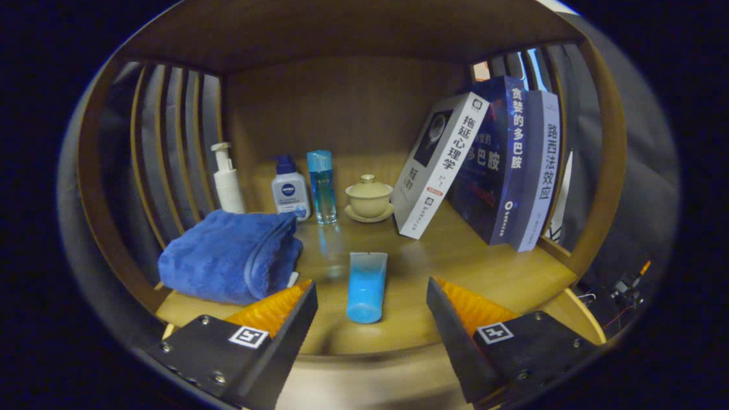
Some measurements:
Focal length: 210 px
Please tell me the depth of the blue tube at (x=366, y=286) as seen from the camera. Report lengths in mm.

181 millimeters

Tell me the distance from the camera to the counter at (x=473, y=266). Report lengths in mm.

234 millimeters

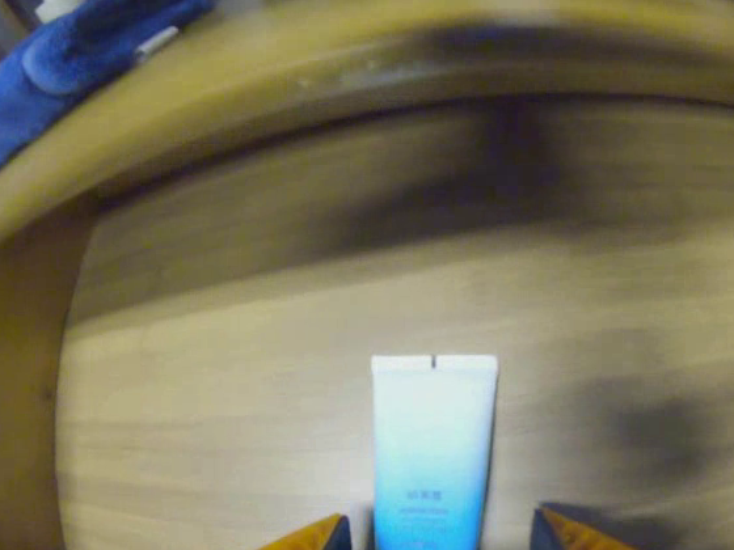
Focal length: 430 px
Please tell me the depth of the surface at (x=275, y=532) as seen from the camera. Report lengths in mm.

149 millimeters

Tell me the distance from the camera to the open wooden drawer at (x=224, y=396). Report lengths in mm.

186 millimeters

